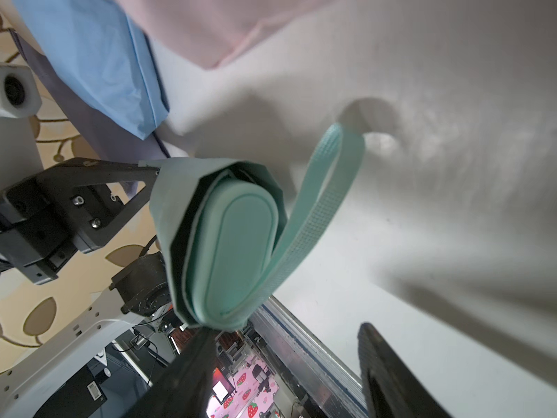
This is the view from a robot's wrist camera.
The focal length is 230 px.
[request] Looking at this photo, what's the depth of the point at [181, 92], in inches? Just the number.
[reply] 5.1
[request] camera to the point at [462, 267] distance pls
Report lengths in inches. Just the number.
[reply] 2.6
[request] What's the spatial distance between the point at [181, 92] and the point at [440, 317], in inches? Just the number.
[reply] 6.2
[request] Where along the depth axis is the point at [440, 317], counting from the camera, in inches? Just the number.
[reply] 3.4
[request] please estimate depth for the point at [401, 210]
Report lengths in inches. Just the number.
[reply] 2.8
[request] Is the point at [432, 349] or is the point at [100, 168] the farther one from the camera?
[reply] point at [100, 168]
